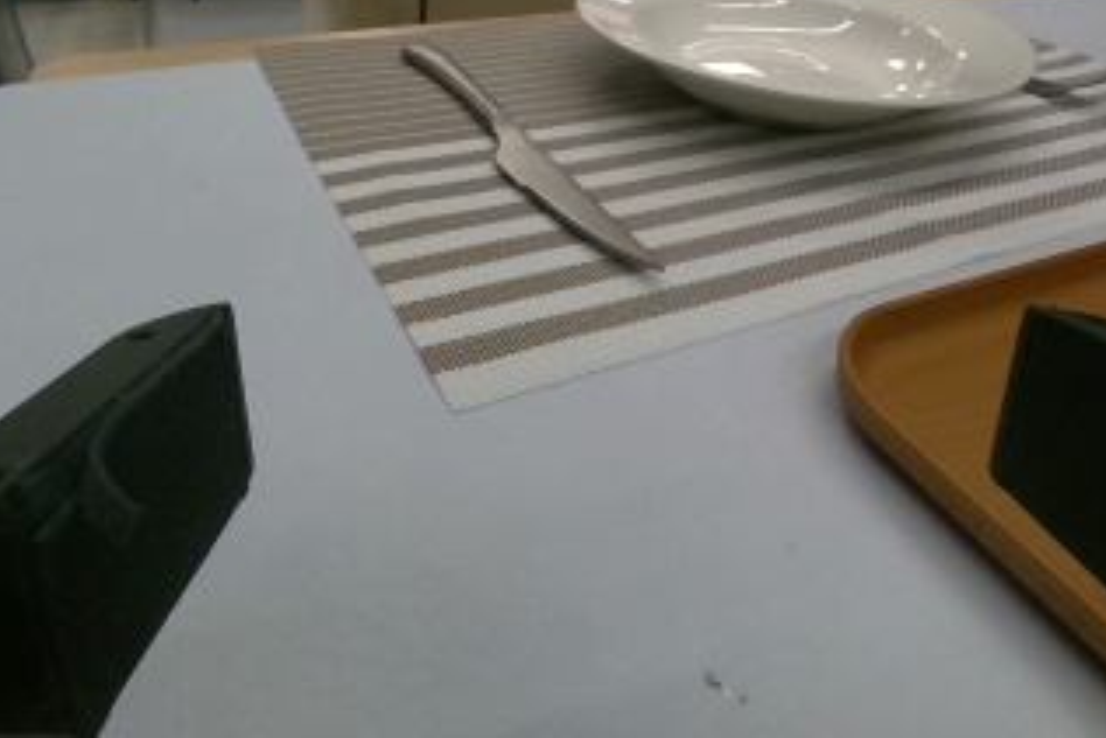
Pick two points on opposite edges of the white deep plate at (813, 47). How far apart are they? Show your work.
Actual size ~ 19.3 cm
Opposite edges: (582, 15), (1026, 78)
Size in the image = sqrt((1026 - 582)**2 + (78 - 15)**2) = 448 px
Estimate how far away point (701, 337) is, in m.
0.223
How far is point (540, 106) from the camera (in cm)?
35.4
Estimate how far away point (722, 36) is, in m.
0.417
